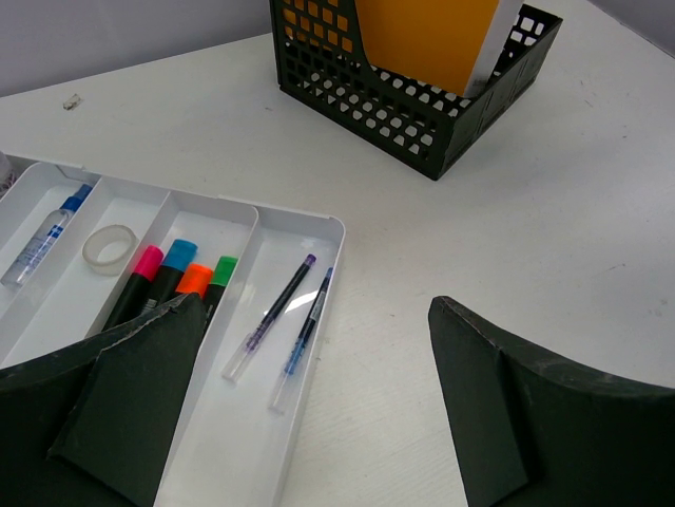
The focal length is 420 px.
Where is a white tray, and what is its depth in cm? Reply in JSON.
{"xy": [230, 453], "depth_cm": 32.8}
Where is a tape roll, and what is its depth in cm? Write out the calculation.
Location: (109, 266)
Edge pixels: (96, 270), (121, 225)
Apparent span = √((121 - 96)² + (270 - 225)²) = 51 px
Physical span ≈ 5.2 cm
Depth = focal length × physical span / apparent span = 420 × 5.2 / 51 = 42.8 cm
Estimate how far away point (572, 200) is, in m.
0.466
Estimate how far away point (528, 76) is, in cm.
53.4
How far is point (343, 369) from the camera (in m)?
0.366
